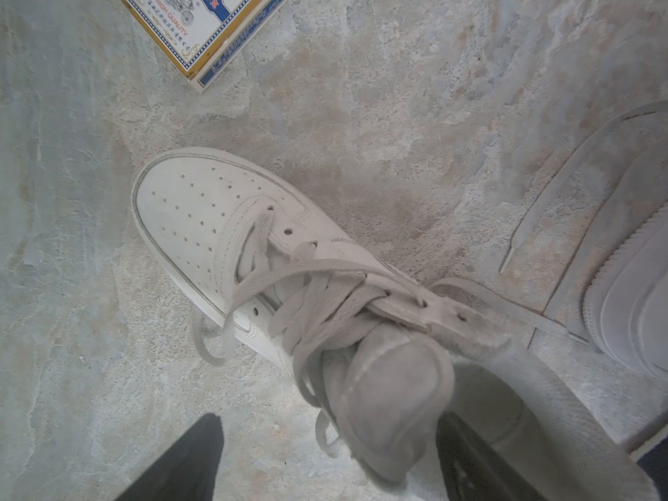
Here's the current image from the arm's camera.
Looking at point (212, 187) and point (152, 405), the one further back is point (152, 405).
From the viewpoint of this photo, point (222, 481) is 8 inches away.
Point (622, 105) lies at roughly 7 inches from the camera.
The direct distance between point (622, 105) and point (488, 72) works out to 3 inches.
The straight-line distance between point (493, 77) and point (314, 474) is 11 inches.
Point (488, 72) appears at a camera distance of 7 inches.
